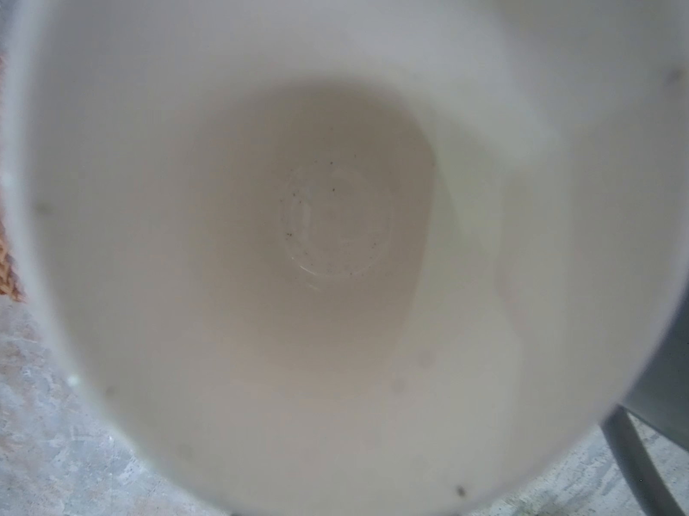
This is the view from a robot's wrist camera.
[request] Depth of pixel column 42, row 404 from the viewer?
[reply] approx. 146 mm
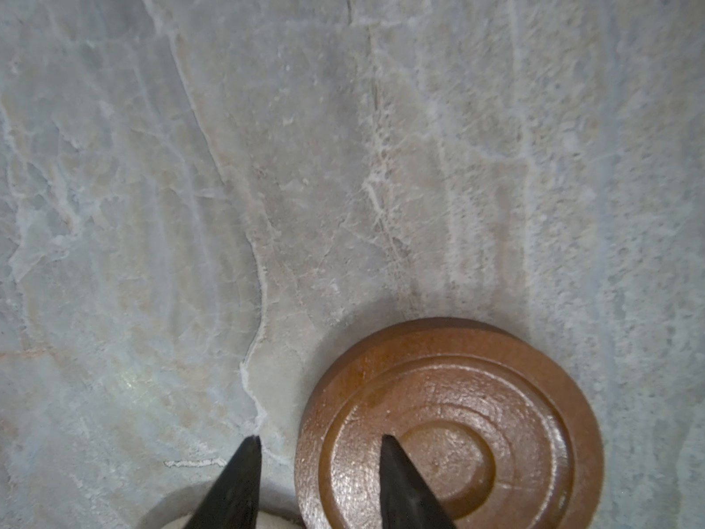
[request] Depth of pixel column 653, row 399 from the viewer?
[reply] approx. 122 mm
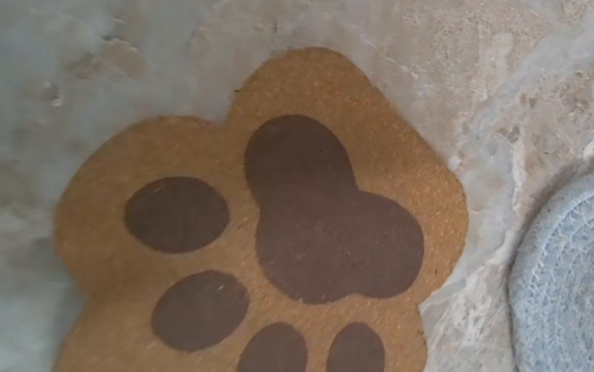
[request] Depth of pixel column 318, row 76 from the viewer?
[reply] approx. 138 mm
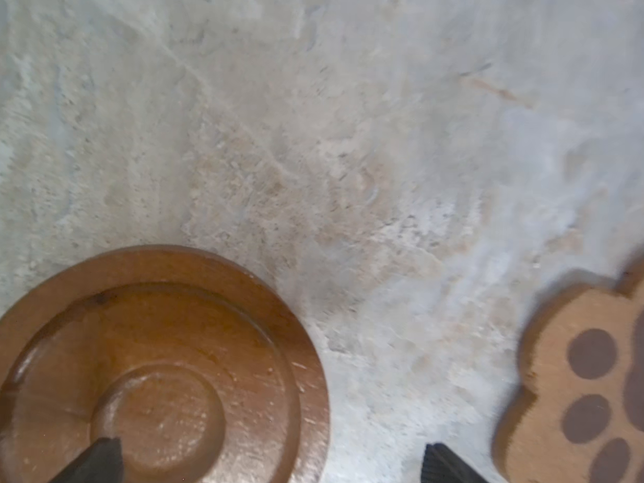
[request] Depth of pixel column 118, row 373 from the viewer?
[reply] approx. 97 mm
